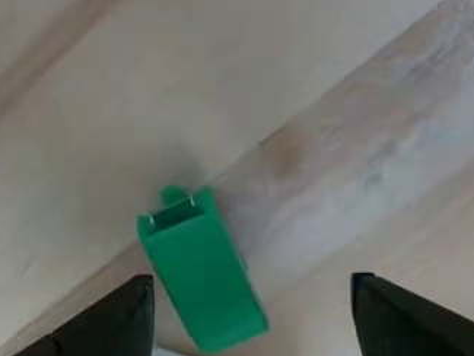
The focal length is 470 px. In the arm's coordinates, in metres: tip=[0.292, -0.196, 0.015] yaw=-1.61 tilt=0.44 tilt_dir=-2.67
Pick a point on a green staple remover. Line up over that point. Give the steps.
Green staple remover: pixel (203, 275)
Where the gripper would land: (250, 286)
Error right in the picture ≈ -0.010 m
Error up in the picture ≈ 0.005 m
Picture right, in the arm's axes = (cos(yaw), sin(yaw)) = (cos(-1.61), sin(-1.61)) = (-0.039, -0.999)
Picture up, in the arm's axes = (-sin(yaw), cos(yaw)) = (0.999, -0.039)
Move = error right × picture right + error up × picture up = -0.010 × (-0.039, -0.999) + 0.005 × (0.999, -0.039) = (0.005, 0.010) m
Goal = tip + move = (0.292, -0.196) + (0.005, 0.010) = (0.297, -0.186) m
Distance to move = √(0.005² + 0.010²) = 0.011 m
Already lined up (within 0.02 m)? 0.011 < 0.02, so yes
